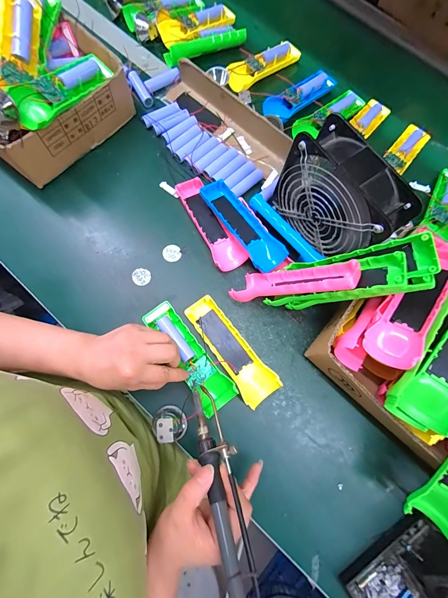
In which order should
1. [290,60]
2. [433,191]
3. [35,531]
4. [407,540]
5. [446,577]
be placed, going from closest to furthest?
[35,531] → [446,577] → [407,540] → [433,191] → [290,60]

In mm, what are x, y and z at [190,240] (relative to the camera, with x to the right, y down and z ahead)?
(-52, -90, 409)

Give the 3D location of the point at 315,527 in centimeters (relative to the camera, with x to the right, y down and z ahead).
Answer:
(11.1, 27.7, 32.3)

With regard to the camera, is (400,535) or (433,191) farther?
(433,191)

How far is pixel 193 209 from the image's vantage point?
0.416 metres

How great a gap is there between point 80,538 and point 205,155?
47.3cm

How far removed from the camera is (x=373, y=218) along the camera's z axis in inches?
10.83

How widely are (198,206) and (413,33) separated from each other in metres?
0.609

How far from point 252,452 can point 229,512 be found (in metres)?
0.117

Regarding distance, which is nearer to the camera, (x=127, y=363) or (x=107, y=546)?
(x=107, y=546)

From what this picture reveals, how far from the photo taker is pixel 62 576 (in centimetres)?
15.9

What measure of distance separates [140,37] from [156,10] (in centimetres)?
5.6

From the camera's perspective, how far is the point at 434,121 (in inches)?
24.78

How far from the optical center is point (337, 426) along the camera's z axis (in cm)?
35.4

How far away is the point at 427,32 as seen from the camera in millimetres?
537

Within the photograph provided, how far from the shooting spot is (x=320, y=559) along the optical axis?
12.36 inches

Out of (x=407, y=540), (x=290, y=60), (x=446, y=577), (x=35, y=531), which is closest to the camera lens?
(x=35, y=531)

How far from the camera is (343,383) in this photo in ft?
1.078

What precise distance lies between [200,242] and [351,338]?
0.809ft

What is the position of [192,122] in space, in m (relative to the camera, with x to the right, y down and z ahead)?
(-0.052, -0.297, 0.448)

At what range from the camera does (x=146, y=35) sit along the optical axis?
1.628ft

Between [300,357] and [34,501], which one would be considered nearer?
[34,501]

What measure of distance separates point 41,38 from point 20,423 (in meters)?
0.469
